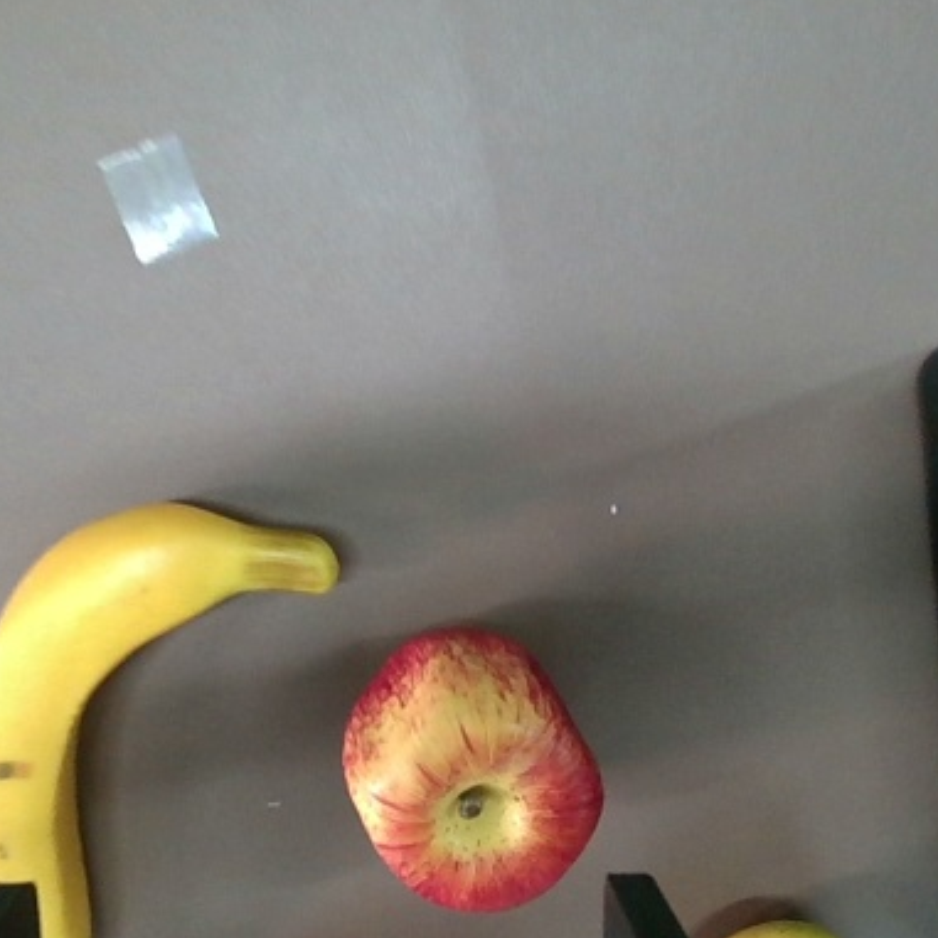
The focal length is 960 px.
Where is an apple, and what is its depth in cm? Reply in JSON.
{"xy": [471, 774], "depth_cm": 24.3}
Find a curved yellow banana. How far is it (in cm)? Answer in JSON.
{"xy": [144, 569], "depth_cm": 26.3}
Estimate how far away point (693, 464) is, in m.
0.287
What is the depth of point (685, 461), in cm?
28.7
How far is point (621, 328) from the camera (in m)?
0.278
